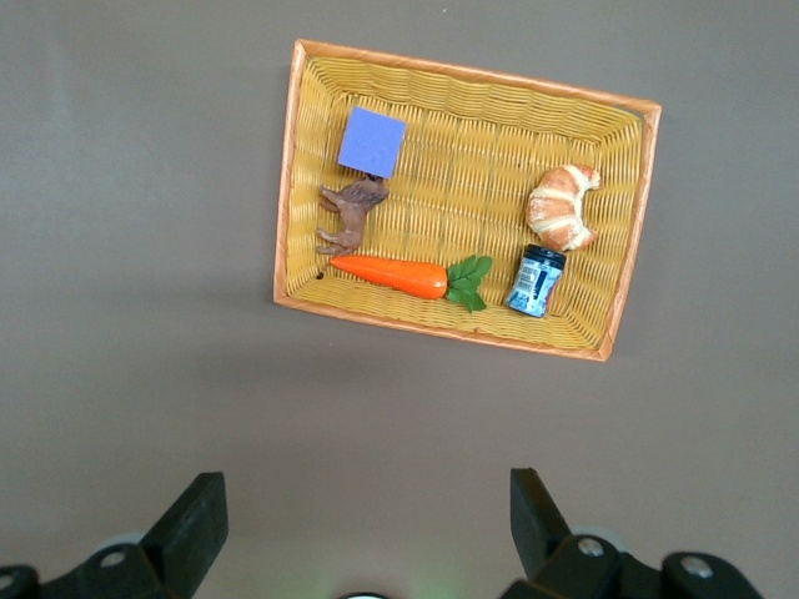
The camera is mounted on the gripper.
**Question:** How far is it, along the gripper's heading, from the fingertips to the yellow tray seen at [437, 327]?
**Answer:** Approximately 391mm.

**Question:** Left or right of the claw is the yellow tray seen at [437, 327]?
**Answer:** Right.

